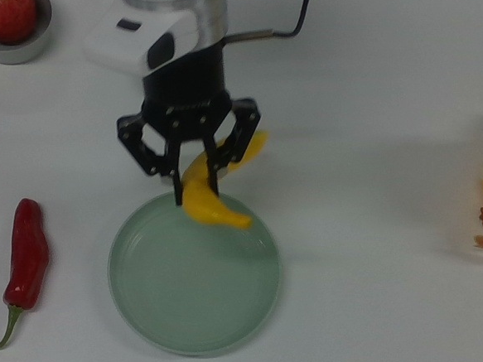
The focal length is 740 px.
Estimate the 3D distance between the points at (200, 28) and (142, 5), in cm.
4.9
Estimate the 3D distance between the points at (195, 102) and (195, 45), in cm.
5.6
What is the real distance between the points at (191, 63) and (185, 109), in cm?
6.5
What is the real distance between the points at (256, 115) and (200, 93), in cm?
7.3
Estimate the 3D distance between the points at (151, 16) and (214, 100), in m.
0.120
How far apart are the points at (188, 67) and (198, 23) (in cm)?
4.3
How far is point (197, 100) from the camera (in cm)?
63.8
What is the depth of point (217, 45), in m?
0.631
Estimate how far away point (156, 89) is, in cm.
63.7
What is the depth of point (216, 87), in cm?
64.4
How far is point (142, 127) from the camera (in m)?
0.684
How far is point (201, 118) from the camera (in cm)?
66.9
